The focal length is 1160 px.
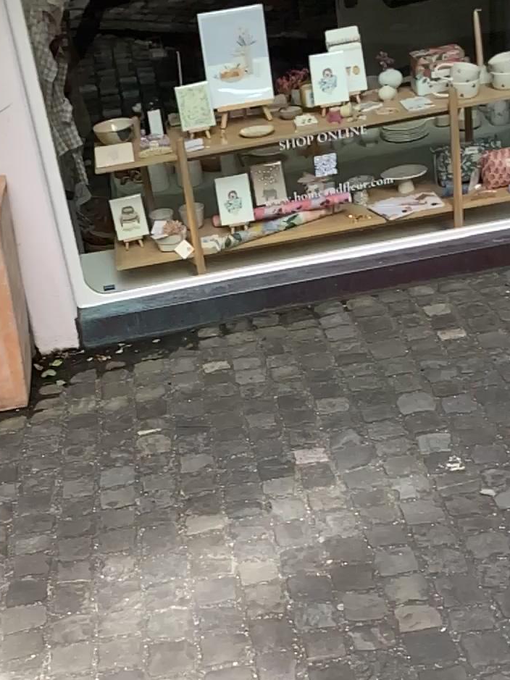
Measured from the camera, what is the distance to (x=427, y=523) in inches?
105

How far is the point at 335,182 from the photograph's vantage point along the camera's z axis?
4.33 meters

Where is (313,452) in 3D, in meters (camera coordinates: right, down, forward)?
(0.15, 0.30, 3.01)

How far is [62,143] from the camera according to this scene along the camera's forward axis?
4.57m

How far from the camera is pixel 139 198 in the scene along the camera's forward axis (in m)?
4.22

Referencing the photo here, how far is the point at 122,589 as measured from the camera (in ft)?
8.32

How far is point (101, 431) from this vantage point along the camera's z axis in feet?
10.8

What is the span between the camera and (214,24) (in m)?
4.03

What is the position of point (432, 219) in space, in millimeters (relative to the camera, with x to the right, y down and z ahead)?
(621, -421, 4108)

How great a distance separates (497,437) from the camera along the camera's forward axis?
2.99 metres

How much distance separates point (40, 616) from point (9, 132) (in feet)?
7.16

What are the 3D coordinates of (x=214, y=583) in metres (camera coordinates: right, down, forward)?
(-0.09, 0.53, 2.52)

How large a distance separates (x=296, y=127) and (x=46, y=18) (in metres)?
1.33

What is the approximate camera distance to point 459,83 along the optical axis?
4000 millimetres
